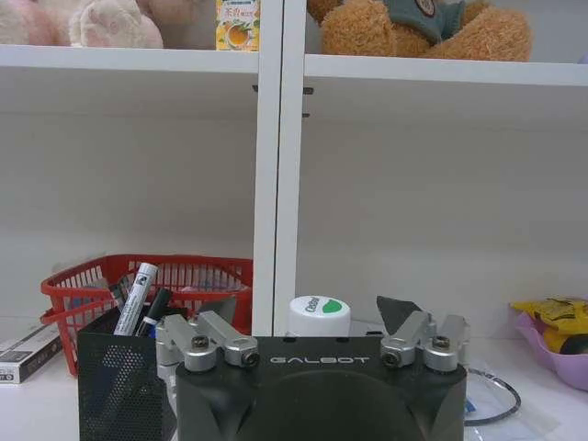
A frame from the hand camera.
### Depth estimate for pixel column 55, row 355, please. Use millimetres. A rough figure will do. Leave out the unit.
464

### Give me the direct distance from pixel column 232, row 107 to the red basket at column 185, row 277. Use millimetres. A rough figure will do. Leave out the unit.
264

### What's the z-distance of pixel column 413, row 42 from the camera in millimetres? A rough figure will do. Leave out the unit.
394

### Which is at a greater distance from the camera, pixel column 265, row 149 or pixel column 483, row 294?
pixel column 483, row 294

